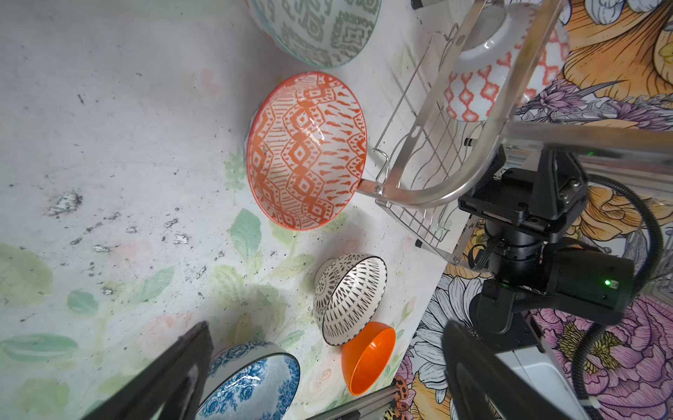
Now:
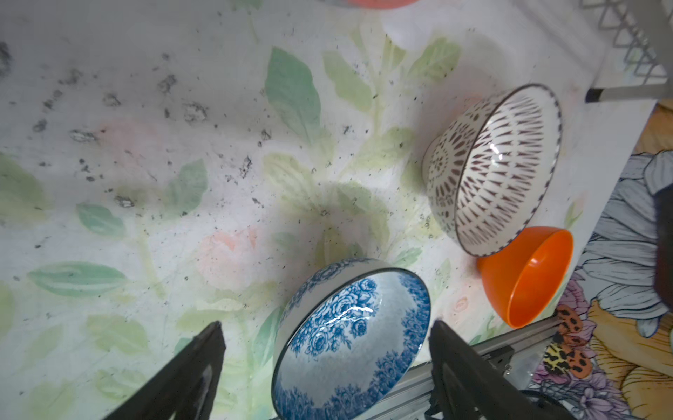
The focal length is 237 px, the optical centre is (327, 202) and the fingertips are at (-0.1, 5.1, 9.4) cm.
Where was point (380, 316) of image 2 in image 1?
[264, 384]
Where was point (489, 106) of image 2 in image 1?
[349, 266]
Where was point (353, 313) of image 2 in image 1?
[245, 381]
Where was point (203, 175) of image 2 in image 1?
[170, 276]
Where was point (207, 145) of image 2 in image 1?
[181, 257]
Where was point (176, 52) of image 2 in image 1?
[184, 207]
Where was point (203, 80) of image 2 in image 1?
[194, 222]
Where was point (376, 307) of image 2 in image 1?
[263, 376]
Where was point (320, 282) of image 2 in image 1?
[232, 359]
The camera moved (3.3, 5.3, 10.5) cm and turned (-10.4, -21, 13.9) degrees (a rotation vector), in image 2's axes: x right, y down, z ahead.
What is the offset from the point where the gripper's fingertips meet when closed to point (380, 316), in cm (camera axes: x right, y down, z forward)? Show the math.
Same point in image 1: (264, 384)
Lens distortion: small, but non-square pixels can throw off triangulation
Depth ≈ 20.5 cm
Right of the camera ≈ 4.5 cm
Down from the camera ≈ 9.3 cm
From the fingertips = (right, down, depth) − fingertips = (4.5, 9.3, 20.5) − (-0.1, 5.1, 9.4) = (4.6, 4.2, 11.1) cm
Is that point where the fingertips would close? no
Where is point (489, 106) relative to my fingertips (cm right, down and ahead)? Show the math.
Same point in image 1: (349, 266)
Lens distortion: small, but non-square pixels can throw off triangulation
Depth ≈ 13.8 cm
Right of the camera ≈ 9.5 cm
Down from the camera ≈ -5.2 cm
From the fingertips = (right, down, depth) − fingertips = (9.5, -5.2, 13.8) − (-0.1, 5.1, 9.4) = (9.6, -10.3, 4.4) cm
Is that point where the fingertips would close? no
